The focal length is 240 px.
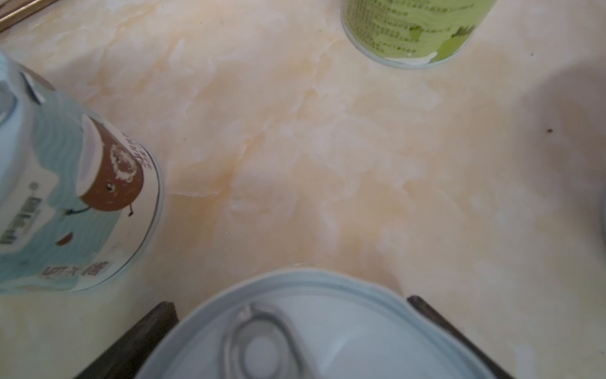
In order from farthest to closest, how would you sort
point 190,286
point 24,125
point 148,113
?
point 148,113
point 190,286
point 24,125

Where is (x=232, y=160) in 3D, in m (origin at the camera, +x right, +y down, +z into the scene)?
(-0.036, -0.014, 0.121)

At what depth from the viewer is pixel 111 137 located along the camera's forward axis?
0.307 feet

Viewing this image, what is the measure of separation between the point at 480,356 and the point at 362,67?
122 mm

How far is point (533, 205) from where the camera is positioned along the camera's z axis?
4.45 inches

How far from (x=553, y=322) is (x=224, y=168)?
14.7cm

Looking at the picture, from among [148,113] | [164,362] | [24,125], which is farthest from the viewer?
[148,113]

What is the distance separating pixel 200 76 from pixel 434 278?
0.150 metres

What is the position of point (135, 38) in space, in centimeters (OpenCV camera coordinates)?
(-10.6, -8.9, 14.1)

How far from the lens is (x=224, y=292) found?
101 millimetres

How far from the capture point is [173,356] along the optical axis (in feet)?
0.290

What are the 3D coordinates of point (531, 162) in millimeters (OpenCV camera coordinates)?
(104, -12, 118)

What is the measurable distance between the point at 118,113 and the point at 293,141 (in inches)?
3.96

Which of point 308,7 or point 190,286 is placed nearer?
point 190,286

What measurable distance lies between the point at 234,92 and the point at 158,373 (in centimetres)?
11.9

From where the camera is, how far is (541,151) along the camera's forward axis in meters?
0.119

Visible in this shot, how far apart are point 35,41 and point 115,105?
0.275ft

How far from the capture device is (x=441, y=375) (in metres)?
0.085

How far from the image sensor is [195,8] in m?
0.146

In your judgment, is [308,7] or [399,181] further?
[308,7]

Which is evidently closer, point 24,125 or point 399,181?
point 24,125

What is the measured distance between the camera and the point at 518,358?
100 mm

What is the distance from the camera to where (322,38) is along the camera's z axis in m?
0.137
